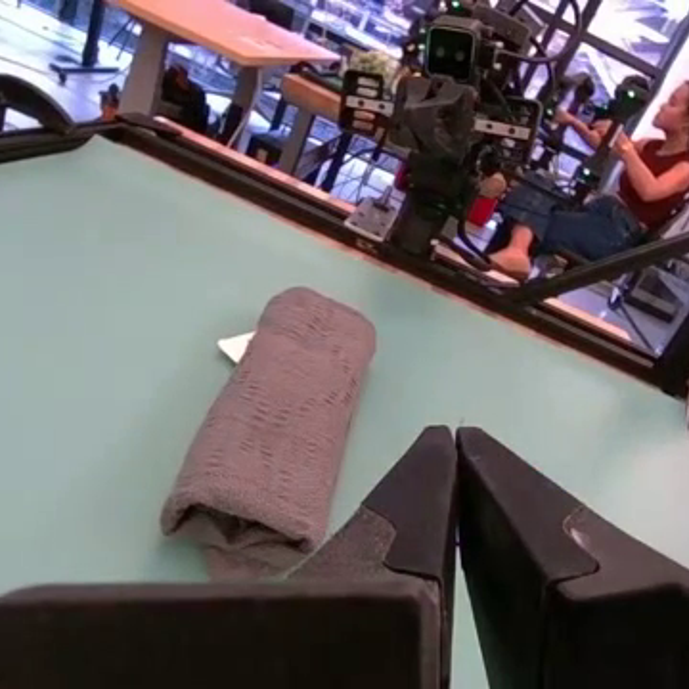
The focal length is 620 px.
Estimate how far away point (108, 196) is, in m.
0.567
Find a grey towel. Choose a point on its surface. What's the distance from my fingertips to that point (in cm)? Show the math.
Where the fingertips would meet: at (453, 458), depth ~ 11.0 cm
Grey towel: at (247, 504), depth ~ 27.8 cm
Forward = object depth - fingertip depth = 27.8 - 11.0 = 16.8 cm
Right of the fingertips ~ -7.7 cm
Down from the fingertips ~ 5.0 cm
Straight-line distance = sqrt(forward**2 + right**2 + down**2) = sqrt(16.8**2 + (-7.7)**2 + 5.0**2) = 19.1 cm
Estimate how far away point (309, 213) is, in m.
0.720
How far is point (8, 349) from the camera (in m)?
0.342
